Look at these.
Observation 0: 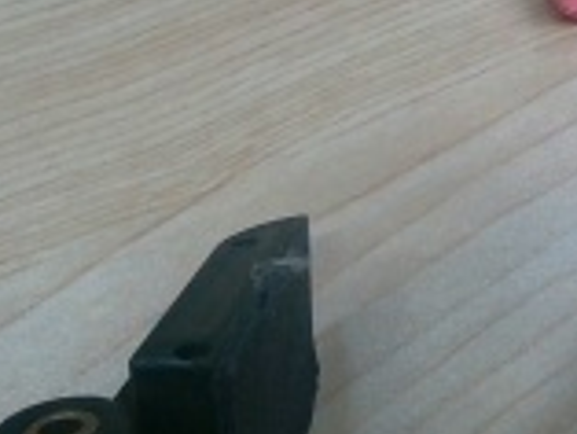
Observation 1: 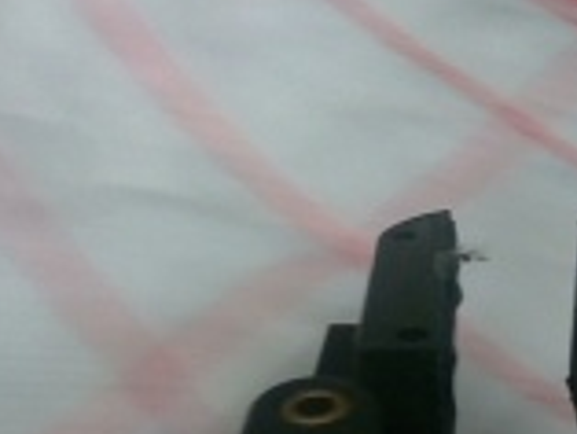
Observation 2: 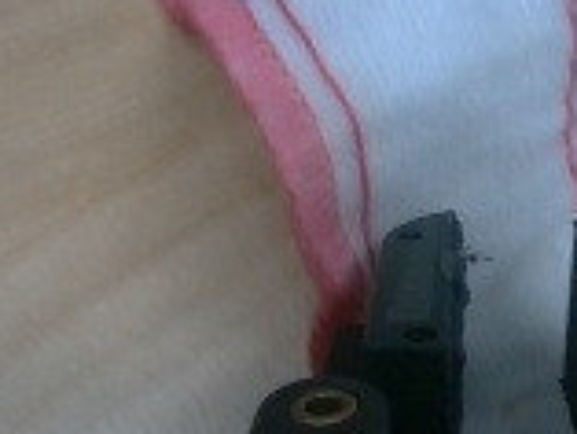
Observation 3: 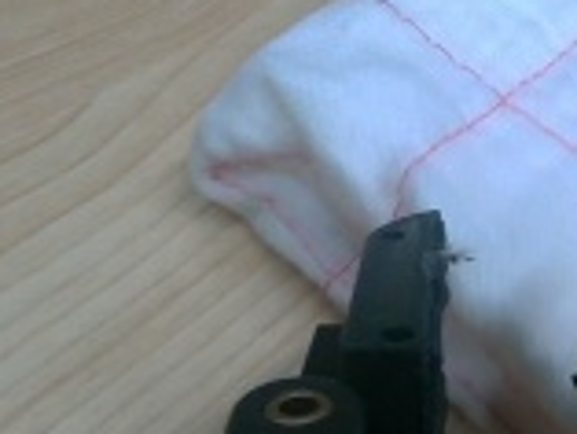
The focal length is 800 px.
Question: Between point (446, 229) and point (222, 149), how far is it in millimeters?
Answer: approximately 55 millimetres

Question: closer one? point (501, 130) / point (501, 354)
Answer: point (501, 354)

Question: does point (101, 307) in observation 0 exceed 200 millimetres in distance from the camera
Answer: no

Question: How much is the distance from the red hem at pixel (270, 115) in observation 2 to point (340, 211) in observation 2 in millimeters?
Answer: approximately 28 millimetres

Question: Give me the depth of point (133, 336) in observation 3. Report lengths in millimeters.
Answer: approximately 143 millimetres

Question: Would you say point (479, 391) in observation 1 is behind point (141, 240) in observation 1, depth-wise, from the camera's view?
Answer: no

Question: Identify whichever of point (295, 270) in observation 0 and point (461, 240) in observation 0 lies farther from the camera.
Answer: point (461, 240) in observation 0

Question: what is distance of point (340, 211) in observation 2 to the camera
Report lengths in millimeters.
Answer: approximately 109 millimetres

